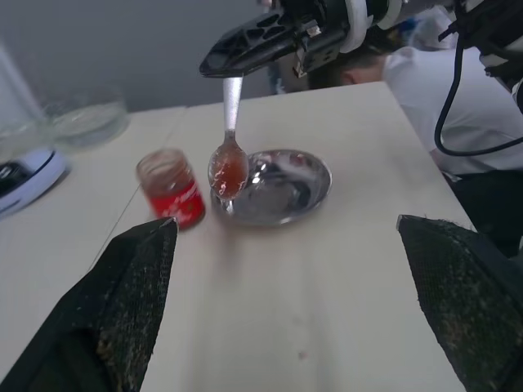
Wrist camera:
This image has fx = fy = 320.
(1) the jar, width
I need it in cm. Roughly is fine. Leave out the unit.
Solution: 5
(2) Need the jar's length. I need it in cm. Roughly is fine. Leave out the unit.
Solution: 9
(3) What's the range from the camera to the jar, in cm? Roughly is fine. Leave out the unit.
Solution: 32
